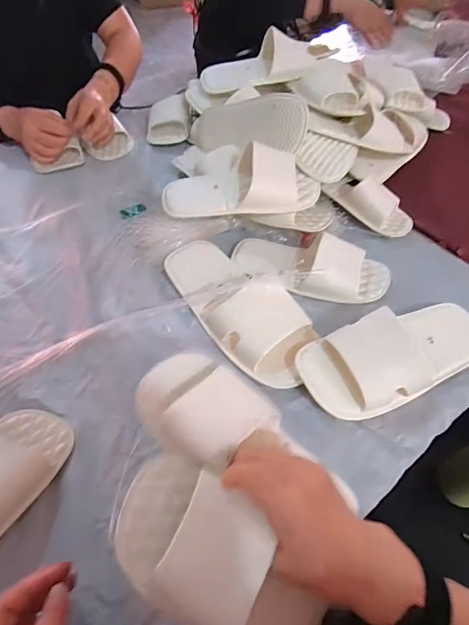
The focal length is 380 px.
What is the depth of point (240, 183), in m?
0.541
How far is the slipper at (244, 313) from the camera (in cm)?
51.4
